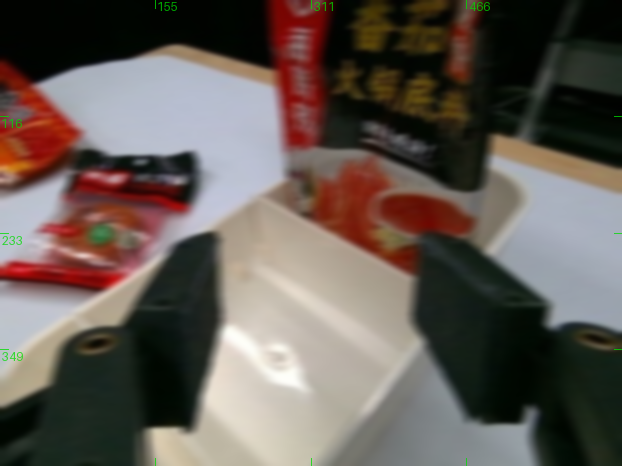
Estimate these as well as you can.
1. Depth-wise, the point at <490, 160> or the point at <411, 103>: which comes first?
The point at <411, 103>
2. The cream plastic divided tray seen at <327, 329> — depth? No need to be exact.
251 mm
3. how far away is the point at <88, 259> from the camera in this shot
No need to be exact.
278 mm
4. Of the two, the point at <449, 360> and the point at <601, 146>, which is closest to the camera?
The point at <449, 360>
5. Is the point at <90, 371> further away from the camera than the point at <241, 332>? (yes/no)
No
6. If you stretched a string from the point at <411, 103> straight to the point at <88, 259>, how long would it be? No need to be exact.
229 mm
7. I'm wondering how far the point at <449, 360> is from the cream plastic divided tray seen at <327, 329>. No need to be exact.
170 mm
